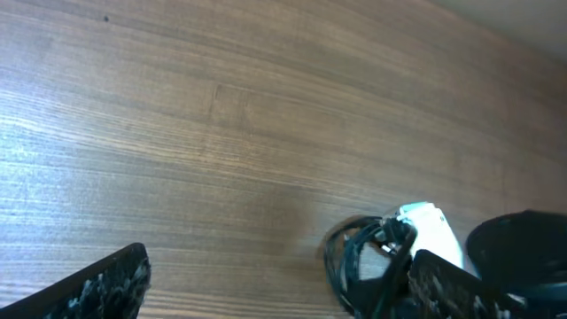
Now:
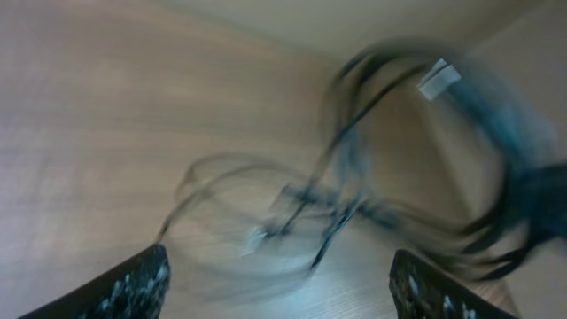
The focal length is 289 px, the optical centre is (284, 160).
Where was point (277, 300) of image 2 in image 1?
hidden
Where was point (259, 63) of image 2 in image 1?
[423, 28]
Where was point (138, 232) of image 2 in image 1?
[282, 171]
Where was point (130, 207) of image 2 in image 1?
[279, 147]
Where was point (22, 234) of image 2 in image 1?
[198, 145]
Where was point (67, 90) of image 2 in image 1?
[247, 28]
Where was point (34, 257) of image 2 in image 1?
[203, 167]
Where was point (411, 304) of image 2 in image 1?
on the gripper
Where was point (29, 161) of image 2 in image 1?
[211, 85]
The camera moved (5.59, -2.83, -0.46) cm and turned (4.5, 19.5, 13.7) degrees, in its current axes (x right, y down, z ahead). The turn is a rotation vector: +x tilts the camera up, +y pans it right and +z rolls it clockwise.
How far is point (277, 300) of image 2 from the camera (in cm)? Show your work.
Match in image 1: hidden, so can't triangulate
Depth ~ 37.6 cm
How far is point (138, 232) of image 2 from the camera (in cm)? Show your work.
Match in image 1: (282, 171)
Lens distortion: small
Corrected for the turn = (282, 171) rotated by (-4.5, -19.5, -13.7) degrees = (186, 208)
Disparity in x = 186 - 138 = 48 px
Pixels from centre = 186 - 284 = -98 px
Depth = (focal length * move right - pixels from centre * move ahead) / disparity = (289 * 5.59 - (-98) * (-0.46)) / 48 = (1615.51 - 45.08) / 48 = 1570.43 / 48 = 32.7 cm
